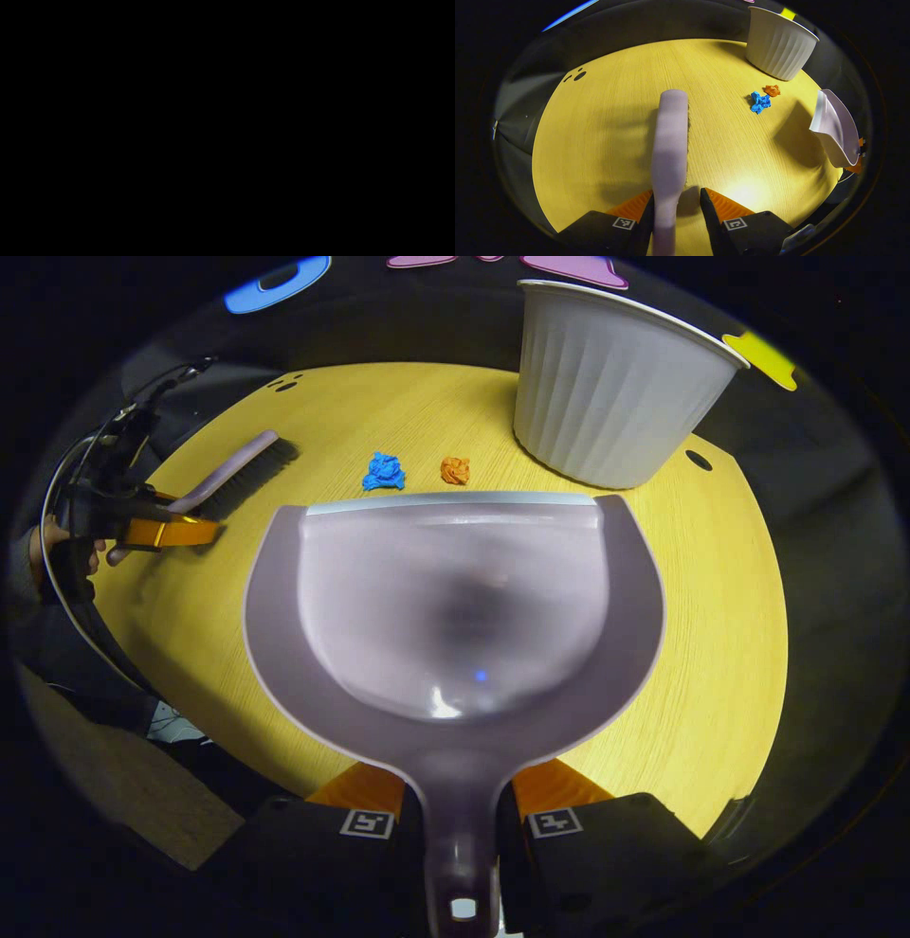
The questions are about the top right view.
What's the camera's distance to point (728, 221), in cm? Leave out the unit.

6.1

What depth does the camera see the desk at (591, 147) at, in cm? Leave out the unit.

16.6

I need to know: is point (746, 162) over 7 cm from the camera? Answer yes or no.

Yes.

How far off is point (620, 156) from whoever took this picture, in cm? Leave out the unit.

16.0

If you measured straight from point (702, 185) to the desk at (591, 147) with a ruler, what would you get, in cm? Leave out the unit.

18.3

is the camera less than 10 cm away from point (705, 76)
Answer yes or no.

No.

